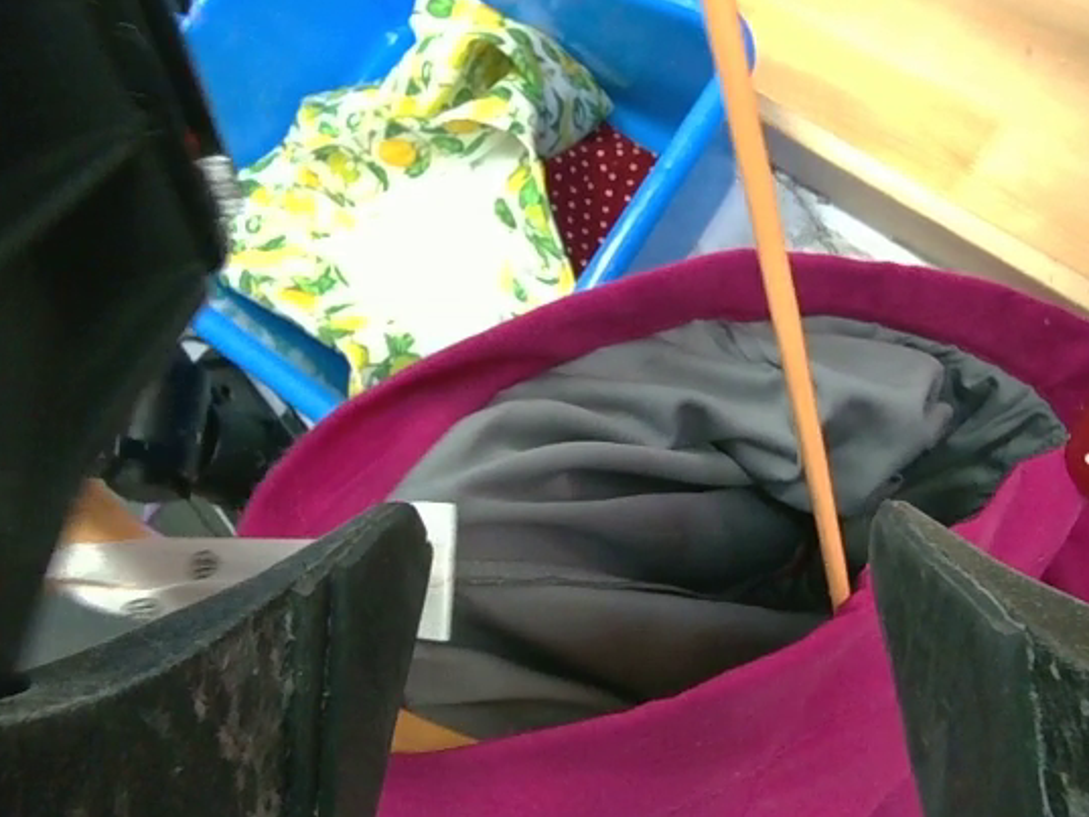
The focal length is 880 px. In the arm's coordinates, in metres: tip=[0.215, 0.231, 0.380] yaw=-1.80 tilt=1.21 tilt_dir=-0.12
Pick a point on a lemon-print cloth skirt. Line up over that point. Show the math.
Lemon-print cloth skirt: at (394, 238)
Spot straight below the gripper: (847, 641)
Gap right in the picture ≈ -0.237 m
Gap up in the picture ≈ 0.227 m
Picture right, in the arm's axes = (cos(yaw), sin(yaw)) = (cos(-1.80), sin(-1.80)) = (-0.227, -0.974)
Picture up, in the arm's axes = (-sin(yaw), cos(yaw)) = (0.974, -0.227)
Move = gap right · picture right + gap up · picture up = -0.237 · (-0.227, -0.974) + 0.227 · (0.974, -0.227) = (0.275, 0.179) m
New position = tip + move = (0.215, 0.231) + (0.275, 0.179) = (0.490, 0.410) m
Length of the move = √(0.275² + 0.179²) = 0.328 m
Lined up before the move (within 0.02 m)? 0.328 ≥ 0.02, so no
